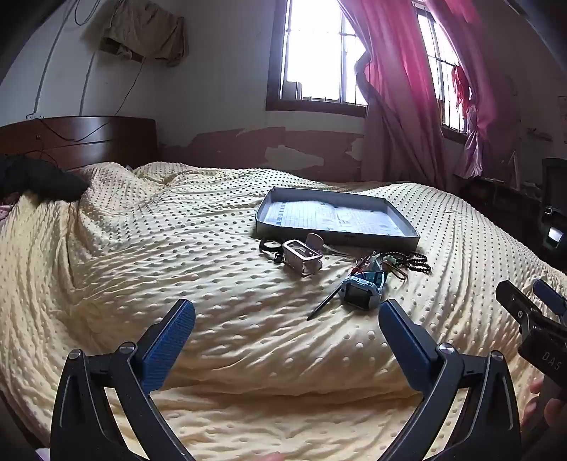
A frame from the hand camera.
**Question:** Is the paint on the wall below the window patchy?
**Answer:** Yes, the paint there is patchy.

**Question:** Depth to the spot at pixel x=389, y=105, please. Reply in plain English.
**Answer:** 1.080 m from the camera.

**Question:** How far are the bedspread @ x=177, y=266 and the pink watch @ x=301, y=257 from each other? Reply in plain English.
**Answer:** Straight line: 0.177 m.

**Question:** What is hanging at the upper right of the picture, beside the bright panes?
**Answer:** It is a pinkish-purple curtain.

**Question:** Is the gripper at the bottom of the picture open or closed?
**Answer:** It is open.

**Question:** How distant is the spot at pixel x=345, y=368 from the blue watch @ x=361, y=289? Reply in plain English.
**Answer:** ~0.107 m

**Question:** Tell me the distance from the viewpoint to the bedspread @ x=177, y=266. Reply in plain English.
**Answer:** 0.282 m or so.

